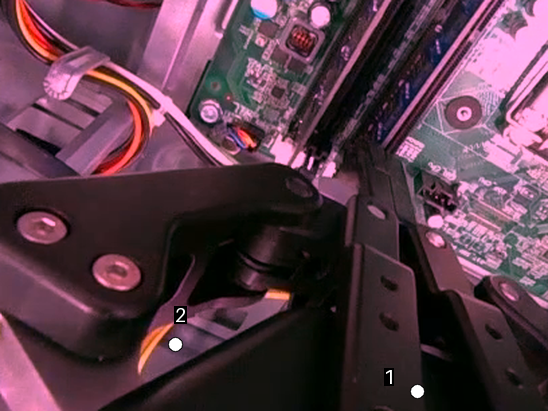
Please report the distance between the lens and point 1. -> 7 centimetres
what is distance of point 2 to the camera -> 25 centimetres
